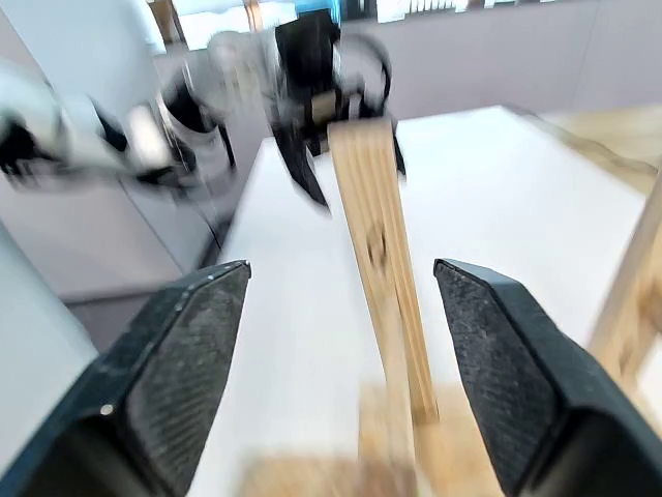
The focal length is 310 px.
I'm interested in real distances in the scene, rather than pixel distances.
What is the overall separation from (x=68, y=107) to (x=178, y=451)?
378 millimetres

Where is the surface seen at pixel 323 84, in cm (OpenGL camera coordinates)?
(-1.1, 14.6, -26.2)

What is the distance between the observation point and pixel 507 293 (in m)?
0.068

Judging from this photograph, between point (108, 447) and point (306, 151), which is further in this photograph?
point (306, 151)

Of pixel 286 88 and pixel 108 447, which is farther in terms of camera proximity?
pixel 286 88

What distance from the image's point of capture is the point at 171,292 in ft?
0.229

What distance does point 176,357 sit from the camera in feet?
0.202

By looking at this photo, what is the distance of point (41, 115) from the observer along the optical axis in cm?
28.1

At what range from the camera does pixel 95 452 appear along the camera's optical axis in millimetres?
51

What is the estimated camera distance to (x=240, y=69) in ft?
0.949

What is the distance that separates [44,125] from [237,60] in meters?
0.187

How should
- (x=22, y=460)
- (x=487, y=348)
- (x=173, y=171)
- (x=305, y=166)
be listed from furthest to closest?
1. (x=173, y=171)
2. (x=305, y=166)
3. (x=487, y=348)
4. (x=22, y=460)

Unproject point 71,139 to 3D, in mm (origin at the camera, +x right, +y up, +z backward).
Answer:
(-257, 116, -303)

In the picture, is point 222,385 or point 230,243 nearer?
point 222,385

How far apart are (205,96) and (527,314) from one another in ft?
1.130

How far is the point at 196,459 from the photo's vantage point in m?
0.069

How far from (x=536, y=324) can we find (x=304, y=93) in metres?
0.260

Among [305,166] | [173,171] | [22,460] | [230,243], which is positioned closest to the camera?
[22,460]

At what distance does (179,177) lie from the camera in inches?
14.33

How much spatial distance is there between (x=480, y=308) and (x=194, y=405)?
0.068m

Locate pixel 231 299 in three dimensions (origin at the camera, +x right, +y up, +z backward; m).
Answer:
(-0.030, -0.011, -0.089)

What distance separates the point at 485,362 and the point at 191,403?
6.5cm

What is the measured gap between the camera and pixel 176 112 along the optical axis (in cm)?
32.8
